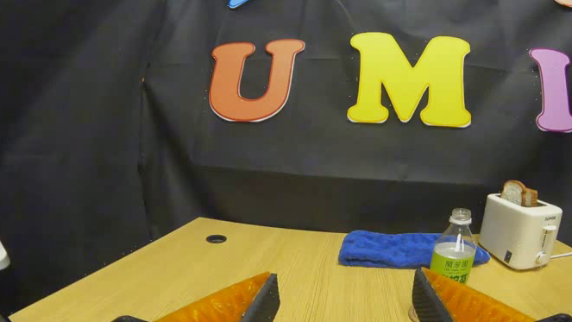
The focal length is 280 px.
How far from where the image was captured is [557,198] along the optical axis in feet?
1.59

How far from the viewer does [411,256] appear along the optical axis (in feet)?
1.59

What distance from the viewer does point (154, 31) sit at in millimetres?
792

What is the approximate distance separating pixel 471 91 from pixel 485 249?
1.509 feet

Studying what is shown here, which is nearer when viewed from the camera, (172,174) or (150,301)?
(150,301)

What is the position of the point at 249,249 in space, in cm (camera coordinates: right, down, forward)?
(-8.9, 22.5, 60.0)

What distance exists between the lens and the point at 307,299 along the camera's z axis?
39.6 centimetres

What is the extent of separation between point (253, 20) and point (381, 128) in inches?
22.17

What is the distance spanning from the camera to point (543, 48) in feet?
1.56

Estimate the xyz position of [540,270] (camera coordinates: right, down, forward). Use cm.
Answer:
(50.3, 26.3, 33.8)

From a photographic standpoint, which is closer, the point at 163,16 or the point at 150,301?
the point at 150,301

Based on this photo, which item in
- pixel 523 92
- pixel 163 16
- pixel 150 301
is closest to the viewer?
pixel 150 301

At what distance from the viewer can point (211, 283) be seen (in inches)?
17.30

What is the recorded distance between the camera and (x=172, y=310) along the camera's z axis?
34.4 cm

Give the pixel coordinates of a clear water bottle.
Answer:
[455,249]

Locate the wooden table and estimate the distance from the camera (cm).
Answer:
[311, 262], 53.6 cm

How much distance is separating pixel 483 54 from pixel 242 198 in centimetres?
82.1

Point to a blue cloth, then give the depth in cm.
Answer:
(398,249), 52.6 cm

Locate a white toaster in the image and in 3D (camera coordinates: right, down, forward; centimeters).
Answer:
[520,232], at (43.7, 15.9, 36.7)

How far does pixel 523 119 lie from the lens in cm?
52.3

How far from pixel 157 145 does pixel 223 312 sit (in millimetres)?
841
